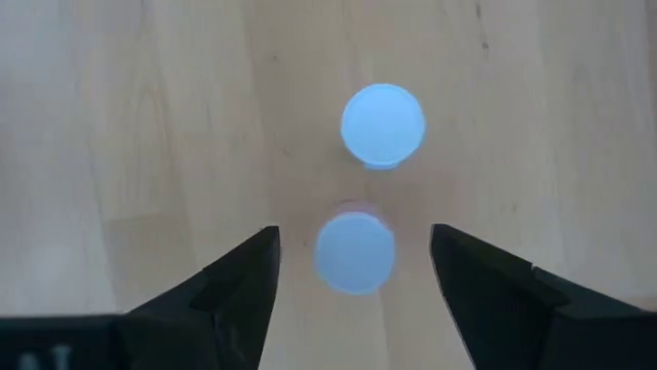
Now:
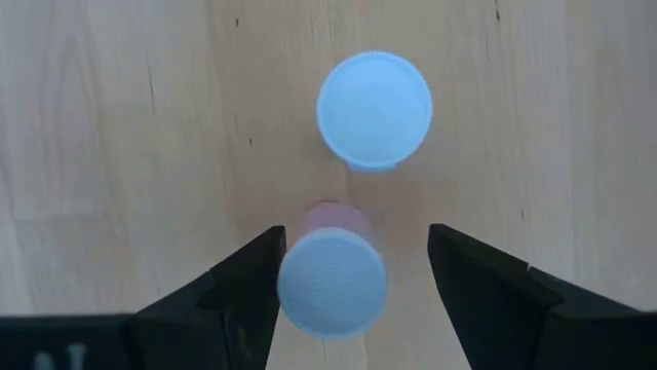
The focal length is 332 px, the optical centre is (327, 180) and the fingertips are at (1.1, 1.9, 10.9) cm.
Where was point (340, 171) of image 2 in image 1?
[359, 174]
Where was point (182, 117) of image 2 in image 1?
[233, 138]
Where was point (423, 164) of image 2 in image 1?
[426, 167]
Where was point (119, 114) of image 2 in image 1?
[184, 138]
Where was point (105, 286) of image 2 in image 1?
[170, 278]
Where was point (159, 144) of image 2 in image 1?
[215, 160]
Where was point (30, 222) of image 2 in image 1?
[115, 223]
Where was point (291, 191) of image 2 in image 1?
[320, 194]
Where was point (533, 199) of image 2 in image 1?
[521, 195]
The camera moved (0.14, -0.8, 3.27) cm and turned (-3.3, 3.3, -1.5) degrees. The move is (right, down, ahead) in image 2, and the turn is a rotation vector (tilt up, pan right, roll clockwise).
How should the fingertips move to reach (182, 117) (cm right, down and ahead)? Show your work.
Match in image 1: (233, 138)
Lens distortion: small
Corrected for the turn = (233, 138) rotated by (3.3, -3.3, 1.5) degrees = (212, 115)
Parallax in x = 212 − 182 = 30 px
Pixels from centre = 212 − 327 = -115 px
Depth = (focal length × move right − pixels from centre × move ahead) / parallax = (332 × 0.14 − (-115) × 3.27) / 30 = (46.48 − (-376.05)) / 30 = 422.53 / 30 = 14.1 cm
Right of the camera = (x − centre x) × depth / focal length = (182 − 327) × 14.1 / 332 = -6.2 cm
Down from the camera = (y − centre y) × depth / focal length = (117 − 180) × 14.1 / 332 = -2.7 cm
Offset = (right, down, depth) − fingertips = (-6.2, -2.7, 14.1) − (1.1, 1.9, 10.9) = (-7.3, -4.6, 3.2) cm
Between the fingers? no
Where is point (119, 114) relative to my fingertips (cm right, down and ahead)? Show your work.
Match in image 1: (184, 138)
Lens distortion: small
Corrected for the turn = (184, 138) rotated by (3.3, -3.3, 1.5) degrees = (161, 113)
Parallax in x = 161 − 119 = 42 px
Pixels from centre = 161 − 327 = -166 px
Depth = (focal length × move right − pixels from centre × move ahead) / parallax = (332 × 0.14 − (-166) × 3.27) / 42 = (46.48 − (-542.82)) / 42 = 589.3 / 42 = 14.0 cm
Right of the camera = (x − centre x) × depth / focal length = (119 − 327) × 14.0 / 332 = -8.8 cm
Down from the camera = (y − centre y) × depth / focal length = (114 − 180) × 14.0 / 332 = -2.8 cm
Offset = (right, down, depth) − fingertips = (-8.8, -2.8, 14.0) − (1.1, 1.9, 10.9) = (-9.9, -4.7, 3.1) cm
Between the fingers? no
